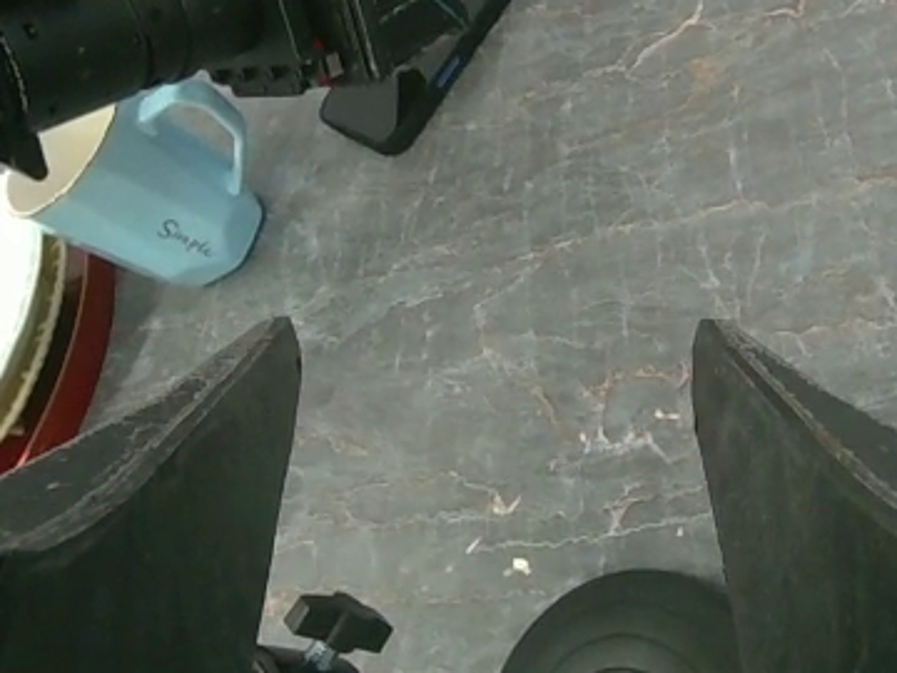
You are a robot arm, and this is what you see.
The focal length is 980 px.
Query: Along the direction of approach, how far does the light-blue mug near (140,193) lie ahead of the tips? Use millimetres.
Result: Approximately 228 mm.
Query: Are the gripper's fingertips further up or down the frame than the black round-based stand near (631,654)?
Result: Up.
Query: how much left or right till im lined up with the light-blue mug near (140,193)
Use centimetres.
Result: Left: 17.3 cm.
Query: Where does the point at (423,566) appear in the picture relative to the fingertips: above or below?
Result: Below.
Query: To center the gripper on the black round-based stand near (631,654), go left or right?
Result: Right.
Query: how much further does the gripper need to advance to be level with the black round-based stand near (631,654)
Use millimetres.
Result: Approximately 9 mm.
